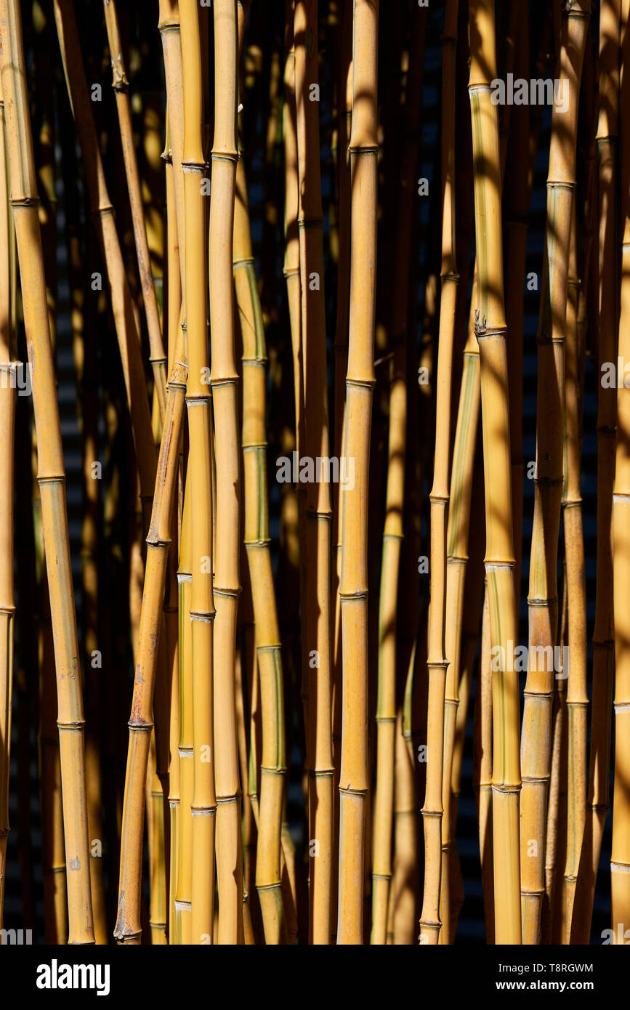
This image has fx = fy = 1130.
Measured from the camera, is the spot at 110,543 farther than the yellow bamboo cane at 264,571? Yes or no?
Yes.
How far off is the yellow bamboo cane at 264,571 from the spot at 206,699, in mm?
219 mm.
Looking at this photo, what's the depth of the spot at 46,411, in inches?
50.4 in.
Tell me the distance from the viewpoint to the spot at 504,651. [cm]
126.9 cm.
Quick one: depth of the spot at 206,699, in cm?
121.1 cm.
